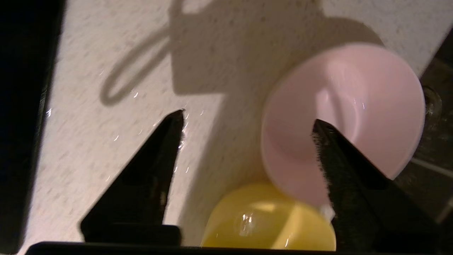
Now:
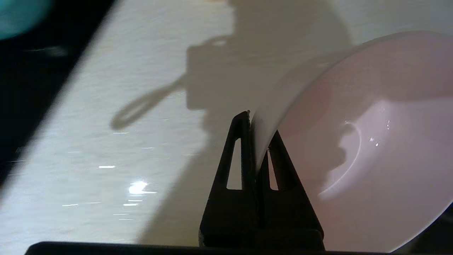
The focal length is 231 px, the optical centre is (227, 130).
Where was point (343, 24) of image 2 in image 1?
out of view
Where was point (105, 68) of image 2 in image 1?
out of view
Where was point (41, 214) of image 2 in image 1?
[85, 149]
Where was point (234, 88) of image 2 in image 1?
out of view
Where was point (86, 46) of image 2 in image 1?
out of view
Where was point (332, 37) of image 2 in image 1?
out of view
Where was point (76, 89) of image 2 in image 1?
out of view
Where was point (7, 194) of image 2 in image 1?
[43, 131]
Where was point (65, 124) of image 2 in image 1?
[79, 35]
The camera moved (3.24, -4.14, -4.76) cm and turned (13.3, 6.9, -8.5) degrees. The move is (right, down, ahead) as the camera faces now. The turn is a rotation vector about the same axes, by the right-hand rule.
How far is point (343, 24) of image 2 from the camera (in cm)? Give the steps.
Match in image 1: out of view, so can't triangulate
Depth ≈ 24.4 cm
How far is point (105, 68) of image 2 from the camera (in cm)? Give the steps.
Match in image 1: out of view, so can't triangulate
Depth ≈ 21.0 cm
